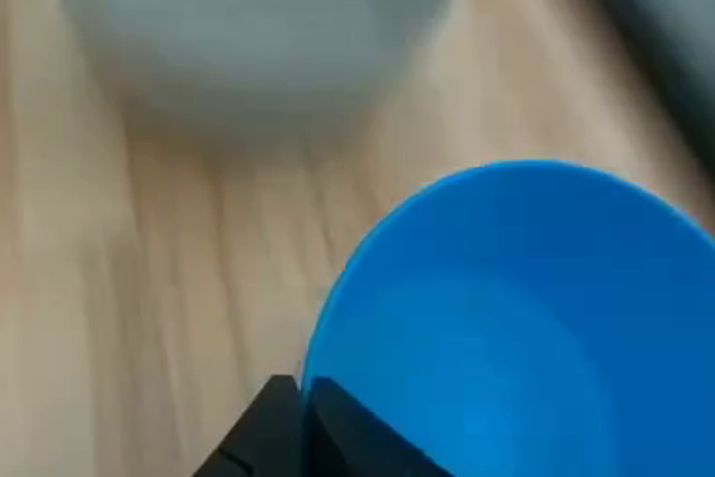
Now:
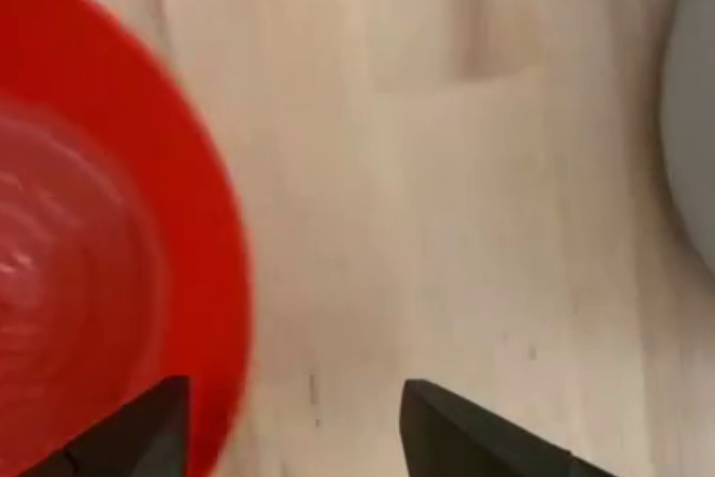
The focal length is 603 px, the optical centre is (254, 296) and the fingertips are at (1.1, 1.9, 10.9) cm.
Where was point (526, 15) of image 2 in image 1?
[15, 270]
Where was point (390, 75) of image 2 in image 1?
out of view
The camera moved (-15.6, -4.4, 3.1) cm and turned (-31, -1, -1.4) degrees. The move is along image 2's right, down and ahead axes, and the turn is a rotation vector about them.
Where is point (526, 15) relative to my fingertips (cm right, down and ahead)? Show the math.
Match in image 1: (15, 270)
Lens distortion: small
Without the rotation = (15, 270) rotated by (31, 1, 1.4) degrees = (-14, -109)
Disparity in x = -14 - 526 = -540 px
Pixels from centre = -14 - 254 = -268 px
Depth = (focal length * move right - pixels from centre * move ahead) / disparity = (603 * (-15.6) - (-268) * 3.1) / (-540) = (-9406.8 - (-830.8)) / (-540) = -8576 / (-540) = 15.9 cm
Right of the camera = (x - centre x) * depth / focal length = (526 - 254) * 15.9 / 603 = 7.2 cm
Down from the camera = (y - centre y) * depth / focal length = (15 - 296) * 15.9 / 603 = -7.4 cm
From the fingertips = (right, down, depth) - fingertips = (7.2, -7.4, 15.9) - (1.1, 1.9, 10.9) = (6.1, -9.3, 5.0) cm
Is that point where the fingertips would close? no
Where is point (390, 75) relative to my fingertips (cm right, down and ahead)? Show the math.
Match in image 1: out of view, so can't triangulate
Estimated depth ≈ 15.2 cm
Right of the camera = (x - centre x) * depth / focal length = (390 - 254) * 15.2 / 603 = 3.4 cm
Down from the camera = (y - centre y) * depth / focal length = (75 - 296) * 15.2 / 603 = -5.6 cm
From the fingertips = (right, down, depth) - fingertips = (3.4, -5.6, 15.2) - (1.1, 1.9, 10.9) = (2.3, -7.5, 4.3) cm
Is that point where the fingertips would close? no
